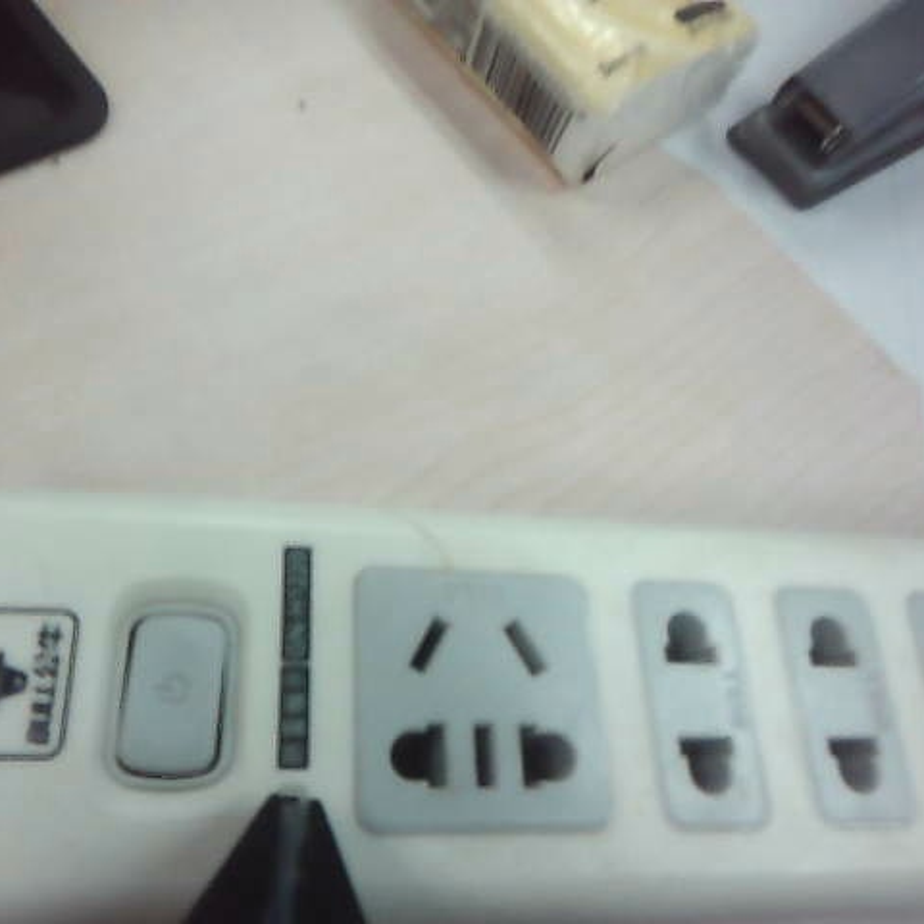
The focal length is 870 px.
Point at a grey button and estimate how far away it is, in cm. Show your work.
Position in the image: (176, 659)
Opposite edges: (165, 777), (181, 614)
Size in the image = √((181 − 165)² + (777 − 614)²) = 164 px
Physical size ≈ 2.0 cm
Distance from the camera = focal length × physical size ÷ size in the image = 870 × 2.0 ÷ 164 = 10.6 cm
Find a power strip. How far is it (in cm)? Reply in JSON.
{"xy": [543, 720], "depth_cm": 11.8}
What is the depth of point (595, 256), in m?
0.20
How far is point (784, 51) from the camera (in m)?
0.24
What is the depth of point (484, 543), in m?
0.13
